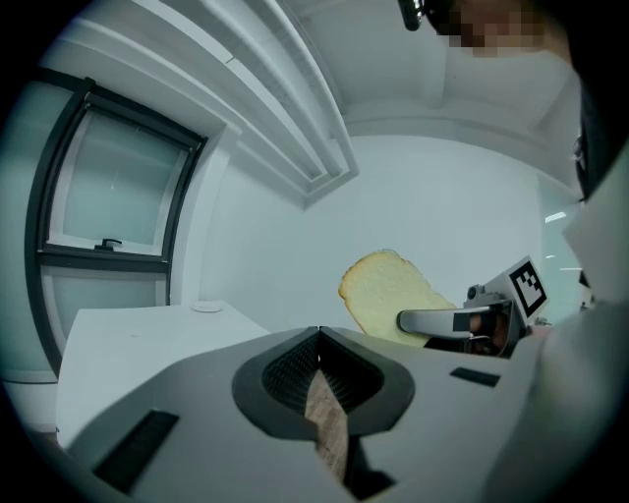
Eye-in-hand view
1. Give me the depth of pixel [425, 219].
1.013 metres
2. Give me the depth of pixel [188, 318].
0.512 metres
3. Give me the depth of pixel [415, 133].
1.088 metres
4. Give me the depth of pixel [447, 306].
0.134 metres
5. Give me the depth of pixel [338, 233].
1.312 metres
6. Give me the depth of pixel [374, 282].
0.171 metres
